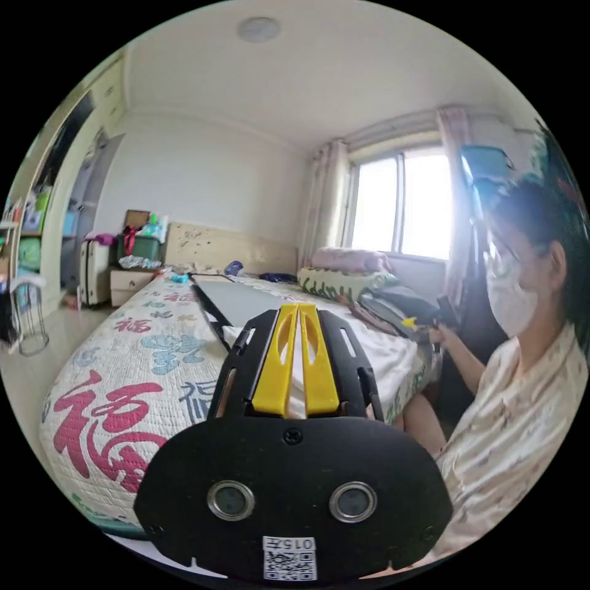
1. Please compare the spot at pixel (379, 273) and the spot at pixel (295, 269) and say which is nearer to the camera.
the spot at pixel (379, 273)
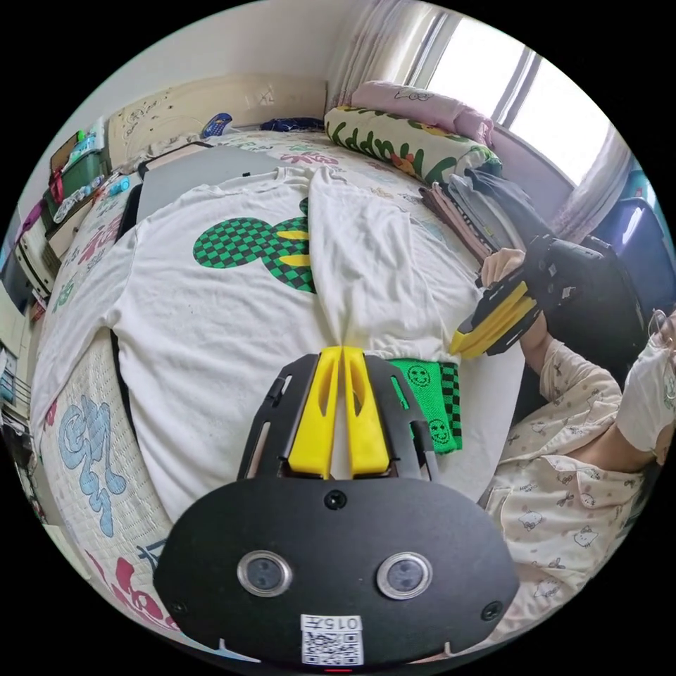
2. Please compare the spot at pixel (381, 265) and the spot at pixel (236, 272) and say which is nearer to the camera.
the spot at pixel (236, 272)
